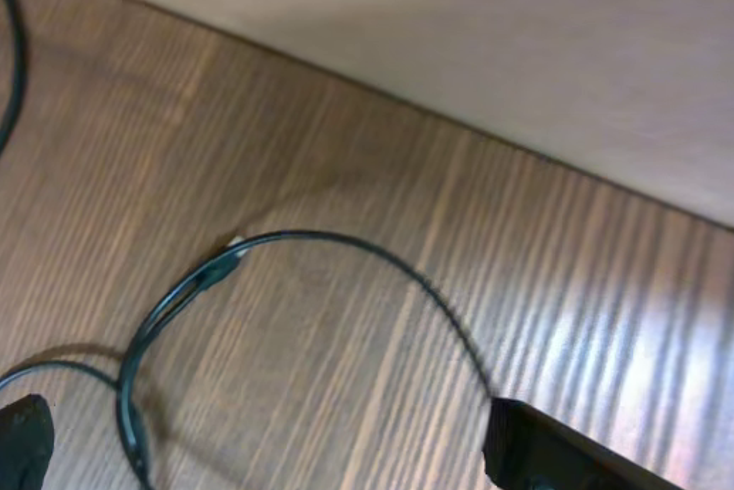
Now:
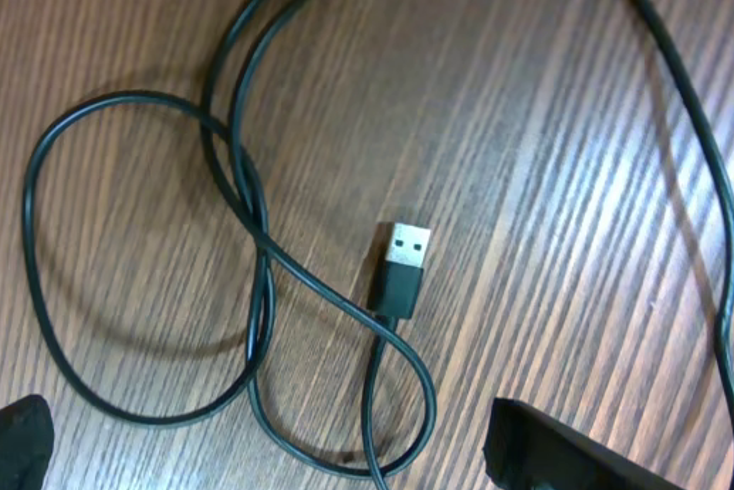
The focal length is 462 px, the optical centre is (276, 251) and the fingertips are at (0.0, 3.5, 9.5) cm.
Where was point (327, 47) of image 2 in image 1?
[224, 329]
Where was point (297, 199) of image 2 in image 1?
[193, 440]
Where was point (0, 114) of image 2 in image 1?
out of view
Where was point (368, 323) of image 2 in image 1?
out of view
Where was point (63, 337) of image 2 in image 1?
out of view
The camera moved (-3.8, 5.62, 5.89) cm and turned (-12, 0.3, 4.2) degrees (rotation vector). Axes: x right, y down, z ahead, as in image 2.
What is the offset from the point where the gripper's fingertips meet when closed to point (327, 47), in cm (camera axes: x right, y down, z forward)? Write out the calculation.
Same point in image 1: (224, 329)
Lens distortion: small
Corrected for the turn = (224, 329) rotated by (12, -0.3, -4.2) degrees = (225, 235)
Disparity in y = 235 - 47 = 188 px
Pixels from centre = 235 - 251 = -16 px
Depth = (focal length * move down - pixels from centre * move ahead) / disparity = (462 * 5.62 - (-16) * 5.89) / 188 = (2596.44 - (-94.24)) / 188 = 2690.68 / 188 = 14.3 cm
Right of the camera = (x - centre x) * depth / focal length = (327 - 276) * 14.3 / 462 = 1.6 cm
Down from the camera = (y - centre y) * depth / focal length = (47 - 251) * 14.3 / 462 = -6.3 cm
Offset = (right, down, depth) - fingertips = (1.6, -6.3, 14.3) - (0.0, 3.5, 9.5) = (1.6, -9.8, 4.8) cm
Is that point where the fingertips would close? no
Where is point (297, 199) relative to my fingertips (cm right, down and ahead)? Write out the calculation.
Same point in image 1: (193, 440)
Lens distortion: small
Corrected for the turn = (193, 440) rotated by (12, -0.3, -4.2) degrees = (205, 340)
Disparity in y = 340 - 199 = 141 px
Pixels from centre = 340 - 251 = 89 px
Depth = (focal length * move down - pixels from centre * move ahead) / disparity = (462 * 5.62 - 89 * 5.89) / 141 = (2596.44 - 524.21) / 141 = 2072.23 / 141 = 14.7 cm
Right of the camera = (x - centre x) * depth / focal length = (297 - 276) * 14.7 / 462 = 0.7 cm
Down from the camera = (y - centre y) * depth / focal length = (199 - 251) * 14.7 / 462 = -1.7 cm
Offset = (right, down, depth) - fingertips = (0.7, -1.7, 14.7) - (0.0, 3.5, 9.5) = (0.7, -5.2, 5.2) cm
Is that point where the fingertips would close? no
